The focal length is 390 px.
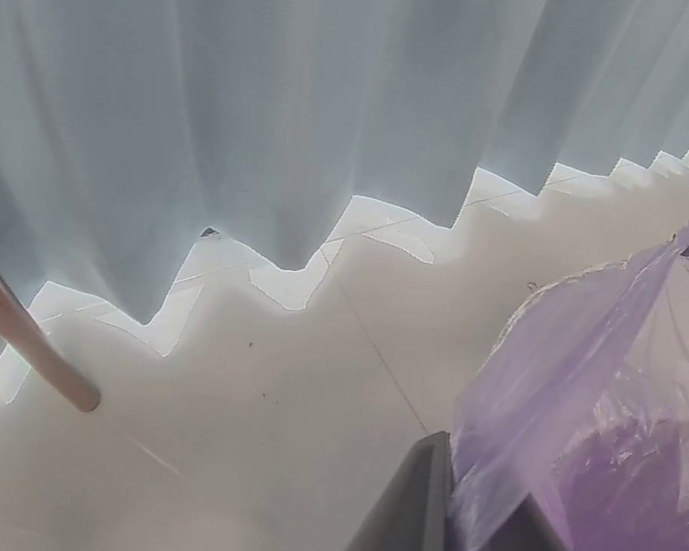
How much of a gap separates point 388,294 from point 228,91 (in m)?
0.285

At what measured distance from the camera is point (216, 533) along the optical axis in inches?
12.22

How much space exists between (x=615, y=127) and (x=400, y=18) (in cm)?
48.7

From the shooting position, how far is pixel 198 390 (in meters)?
0.391

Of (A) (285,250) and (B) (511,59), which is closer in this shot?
(B) (511,59)

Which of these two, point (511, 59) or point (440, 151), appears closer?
point (511, 59)

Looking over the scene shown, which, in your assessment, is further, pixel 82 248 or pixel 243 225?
pixel 243 225

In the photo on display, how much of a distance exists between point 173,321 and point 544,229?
0.539 metres

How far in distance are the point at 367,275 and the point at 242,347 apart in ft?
0.562

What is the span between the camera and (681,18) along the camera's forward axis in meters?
0.386

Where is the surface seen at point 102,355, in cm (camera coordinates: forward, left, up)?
(40.3, 26.2, -8.7)

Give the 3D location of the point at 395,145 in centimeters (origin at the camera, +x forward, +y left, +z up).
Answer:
(45.5, -5.8, 15.6)

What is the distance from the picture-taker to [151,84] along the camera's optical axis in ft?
0.947

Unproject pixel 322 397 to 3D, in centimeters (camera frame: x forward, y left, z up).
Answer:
(39.3, 2.5, -12.2)

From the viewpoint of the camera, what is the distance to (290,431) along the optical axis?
37.1cm

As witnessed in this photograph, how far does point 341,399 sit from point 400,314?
0.404 ft

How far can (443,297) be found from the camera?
47.8cm

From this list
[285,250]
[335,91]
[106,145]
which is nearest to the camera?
[106,145]

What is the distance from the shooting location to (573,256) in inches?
21.13

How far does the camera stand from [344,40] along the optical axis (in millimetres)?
297

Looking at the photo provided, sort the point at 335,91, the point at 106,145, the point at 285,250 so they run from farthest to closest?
the point at 285,250
the point at 335,91
the point at 106,145

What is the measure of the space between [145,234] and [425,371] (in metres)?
0.309

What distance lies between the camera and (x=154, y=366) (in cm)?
40.2
